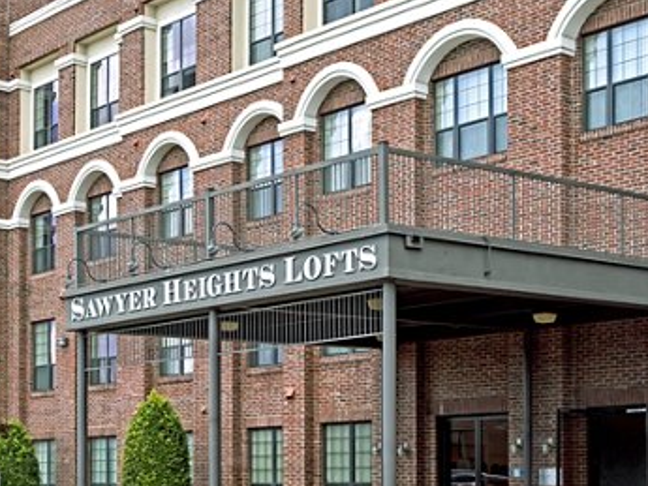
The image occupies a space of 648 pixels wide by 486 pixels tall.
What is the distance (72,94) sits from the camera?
140 feet

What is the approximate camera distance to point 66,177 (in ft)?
140

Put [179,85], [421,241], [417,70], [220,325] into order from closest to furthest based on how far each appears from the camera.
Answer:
1. [421,241]
2. [220,325]
3. [417,70]
4. [179,85]

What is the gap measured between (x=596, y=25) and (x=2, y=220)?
2329 cm

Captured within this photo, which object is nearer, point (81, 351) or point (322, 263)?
point (322, 263)

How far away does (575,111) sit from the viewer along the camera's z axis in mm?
27143

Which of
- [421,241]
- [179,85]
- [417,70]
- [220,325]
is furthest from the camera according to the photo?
[179,85]

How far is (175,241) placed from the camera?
25.7 m

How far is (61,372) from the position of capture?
4268cm

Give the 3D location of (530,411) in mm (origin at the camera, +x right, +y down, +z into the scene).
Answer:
(3598, 2945, 27224)

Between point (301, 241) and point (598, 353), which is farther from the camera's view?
point (598, 353)

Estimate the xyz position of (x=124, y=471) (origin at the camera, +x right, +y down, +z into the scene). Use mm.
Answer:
(-4565, 5254, 35668)

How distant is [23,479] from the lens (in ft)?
137

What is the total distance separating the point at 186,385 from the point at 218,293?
1488 centimetres

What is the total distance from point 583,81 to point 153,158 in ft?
47.6

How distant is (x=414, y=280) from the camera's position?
2024 centimetres

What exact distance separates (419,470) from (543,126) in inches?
282

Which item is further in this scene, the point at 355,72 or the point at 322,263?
the point at 355,72

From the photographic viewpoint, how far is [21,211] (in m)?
44.8

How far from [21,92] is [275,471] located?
16.4 meters

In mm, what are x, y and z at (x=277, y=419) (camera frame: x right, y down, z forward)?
(-1030, 3872, 34183)

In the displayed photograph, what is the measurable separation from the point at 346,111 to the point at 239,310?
31.4 ft

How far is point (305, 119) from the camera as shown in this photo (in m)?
33.0
